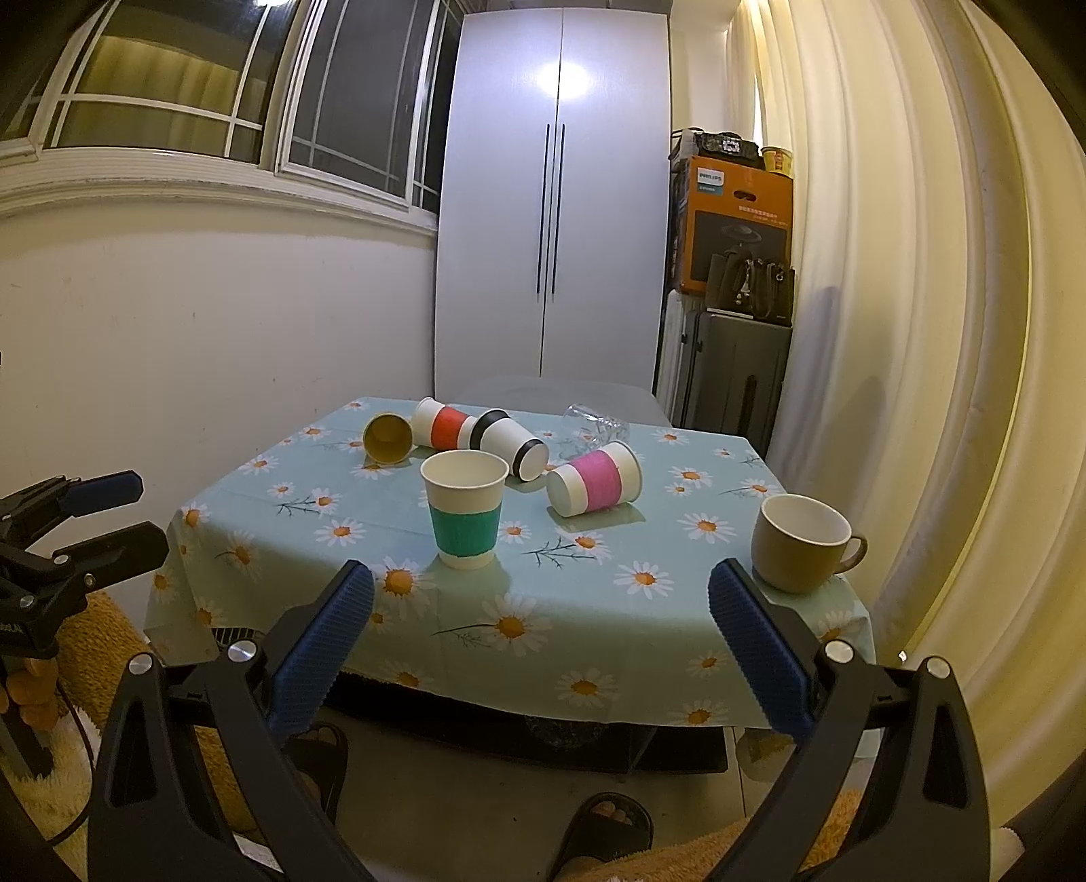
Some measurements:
Split the photo with one vertical cut so the brown mug and the black-banded cup located at (513,442) land in different parts: is the brown mug in the right or left part?
[A] left [B] right

[B] right

If this photo were printed on thin paper and viewed from the back against a light, which side would the brown mug be on, right or left?
[A] right [B] left

[B] left

If a background remover erased everything farther away than the nearer of the brown mug and the plain brown cup located at (387,438), would the brown mug be erased?
[A] no [B] yes

[A] no

To widen the gap between the pink-sleeved cup located at (596,479) and the plain brown cup located at (387,438), which way in the picture should the pink-sleeved cup located at (596,479) be slid, right or left?
[A] left [B] right

[B] right

